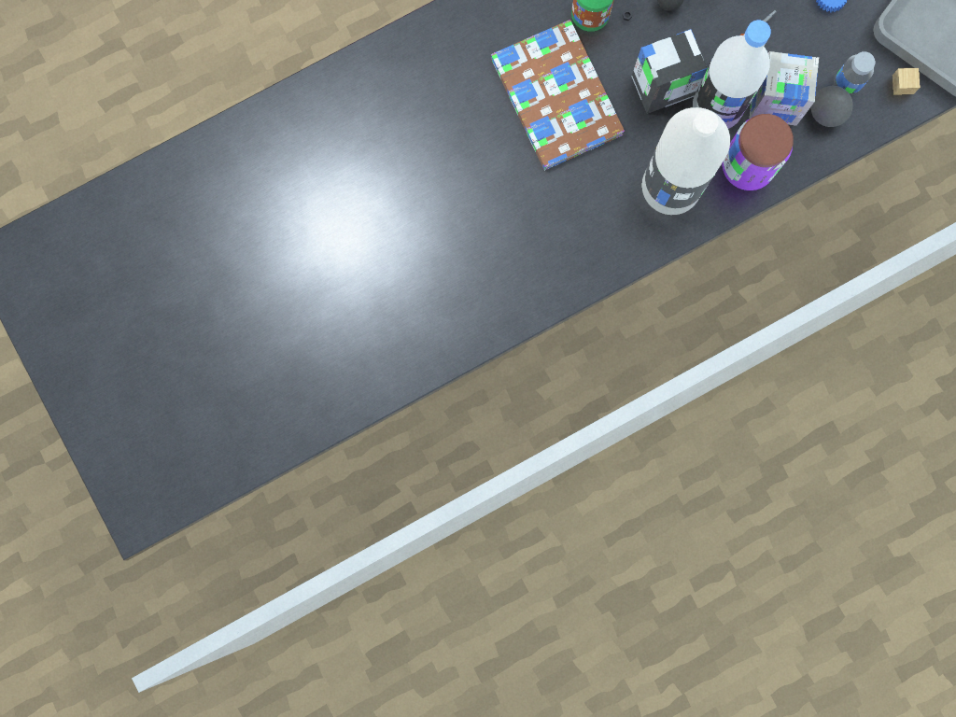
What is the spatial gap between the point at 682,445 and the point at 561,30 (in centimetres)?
96.9

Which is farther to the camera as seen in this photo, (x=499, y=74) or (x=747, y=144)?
(x=499, y=74)

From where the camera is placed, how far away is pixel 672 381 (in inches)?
71.32

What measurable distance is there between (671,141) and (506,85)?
1.134ft

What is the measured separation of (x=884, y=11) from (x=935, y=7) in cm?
9.0

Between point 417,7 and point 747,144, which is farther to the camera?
point 417,7

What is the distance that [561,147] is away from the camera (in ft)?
6.737

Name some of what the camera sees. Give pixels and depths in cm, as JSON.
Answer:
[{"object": "box", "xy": [787, 88], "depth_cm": 196.9}, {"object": "bottle", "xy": [735, 74], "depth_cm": 187.3}]

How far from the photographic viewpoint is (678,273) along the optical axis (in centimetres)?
278.3

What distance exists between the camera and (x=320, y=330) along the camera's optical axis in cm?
203.6

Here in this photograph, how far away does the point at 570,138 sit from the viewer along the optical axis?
2055mm

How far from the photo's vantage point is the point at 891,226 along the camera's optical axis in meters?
2.797

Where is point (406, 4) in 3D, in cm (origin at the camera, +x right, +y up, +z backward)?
(-14.5, 72.0, -285.7)

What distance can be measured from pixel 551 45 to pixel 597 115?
12.6cm

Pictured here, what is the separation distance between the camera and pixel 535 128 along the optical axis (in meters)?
2.057

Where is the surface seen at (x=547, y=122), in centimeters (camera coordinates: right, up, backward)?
(10.2, 34.5, -205.8)

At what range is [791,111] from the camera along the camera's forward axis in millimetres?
2020

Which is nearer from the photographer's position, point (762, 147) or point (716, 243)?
point (762, 147)
